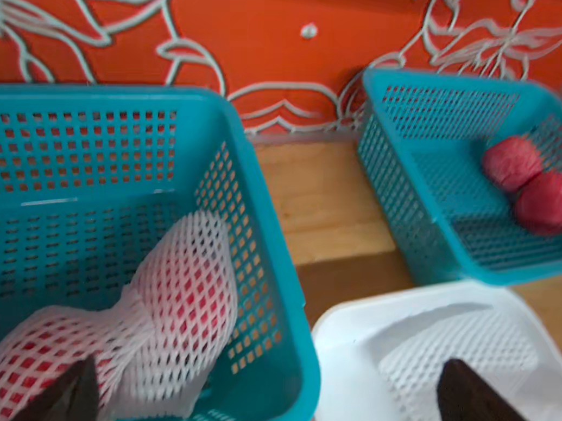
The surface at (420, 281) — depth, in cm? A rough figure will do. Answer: 41 centimetres
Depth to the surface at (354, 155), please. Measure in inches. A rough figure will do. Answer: 20 inches
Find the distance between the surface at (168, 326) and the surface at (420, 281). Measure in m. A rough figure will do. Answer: 0.28 metres
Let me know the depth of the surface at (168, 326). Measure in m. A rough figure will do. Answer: 0.24 metres
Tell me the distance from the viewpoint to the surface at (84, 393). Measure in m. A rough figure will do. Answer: 0.09 metres
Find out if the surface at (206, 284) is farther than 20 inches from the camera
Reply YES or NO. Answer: NO
